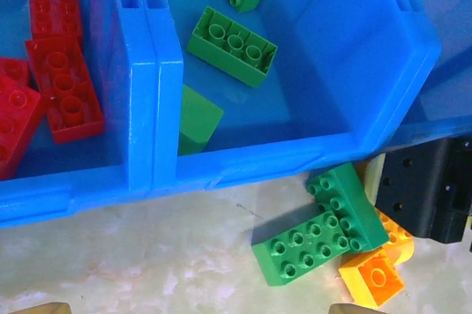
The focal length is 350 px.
If image x increased to the left instead, would the x of the long green lego located at [221, 41] minus the x of the green brick located at [315, 242] be positive or negative?
=> Positive
If you numbered the green brick located at [315, 242] and the long green lego located at [221, 41] from left to right, which would get number 1: the long green lego located at [221, 41] or the green brick located at [315, 242]?
=> The long green lego
Which has less clearance from the photo's bottom edge, the green brick located at [315, 242] or the long green lego located at [221, 41]?
=> The green brick
